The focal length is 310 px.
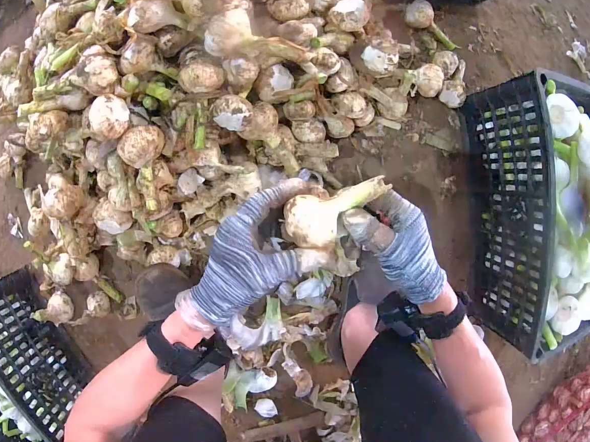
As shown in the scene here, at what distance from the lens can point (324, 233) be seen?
27.2cm

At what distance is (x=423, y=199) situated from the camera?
53.9 cm

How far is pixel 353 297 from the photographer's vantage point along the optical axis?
492 mm

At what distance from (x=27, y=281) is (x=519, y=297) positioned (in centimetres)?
90.7

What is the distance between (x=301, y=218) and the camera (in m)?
0.267

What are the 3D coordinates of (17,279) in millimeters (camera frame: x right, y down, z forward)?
(-531, 102, 414)

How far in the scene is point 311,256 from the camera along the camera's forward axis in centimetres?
26.5

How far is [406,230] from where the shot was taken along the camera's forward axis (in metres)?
0.270

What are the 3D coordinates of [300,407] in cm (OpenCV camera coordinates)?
(2.3, 38.2, 55.8)

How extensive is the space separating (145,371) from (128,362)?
21 millimetres

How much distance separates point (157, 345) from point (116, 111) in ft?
0.838

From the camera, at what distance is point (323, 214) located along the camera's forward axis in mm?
273

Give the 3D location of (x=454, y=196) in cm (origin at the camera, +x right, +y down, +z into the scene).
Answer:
(30.5, -5.2, 53.5)

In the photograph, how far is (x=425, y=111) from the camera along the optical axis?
51.1cm

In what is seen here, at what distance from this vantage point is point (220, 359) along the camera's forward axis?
1.062 ft

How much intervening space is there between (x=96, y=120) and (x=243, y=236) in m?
0.209
